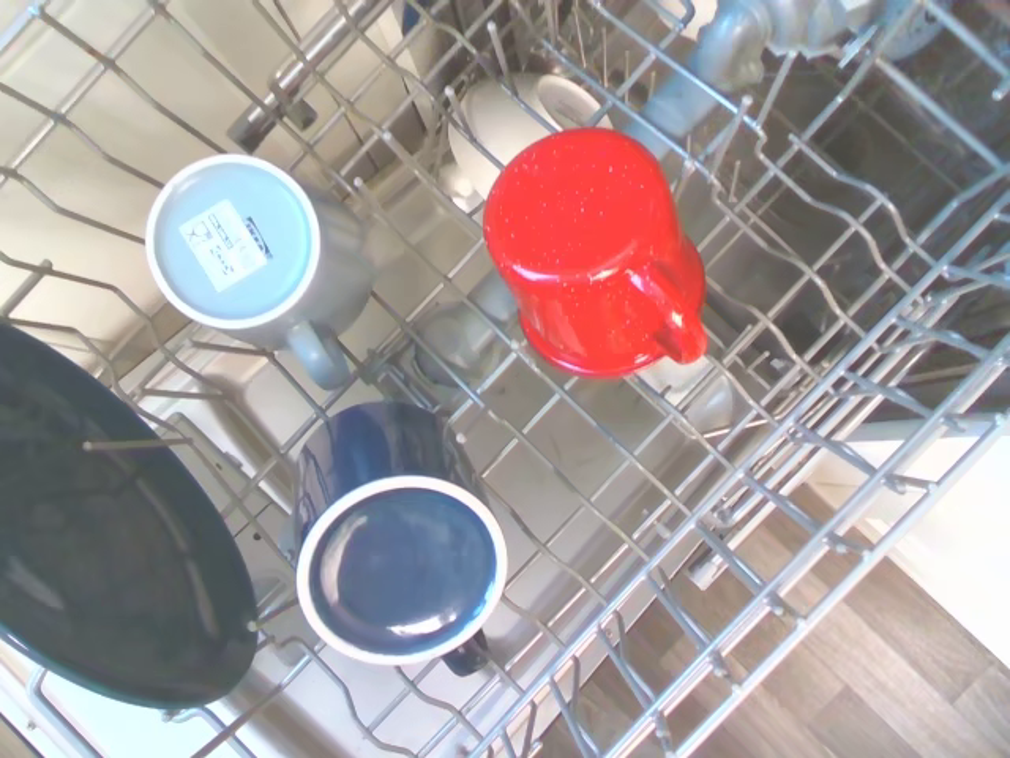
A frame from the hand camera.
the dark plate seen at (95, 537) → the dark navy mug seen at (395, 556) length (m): 0.13
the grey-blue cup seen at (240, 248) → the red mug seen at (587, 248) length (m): 0.15
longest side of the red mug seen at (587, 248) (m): 0.11
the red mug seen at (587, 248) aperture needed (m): 0.07
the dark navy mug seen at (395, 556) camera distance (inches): 15
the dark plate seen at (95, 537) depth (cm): 40
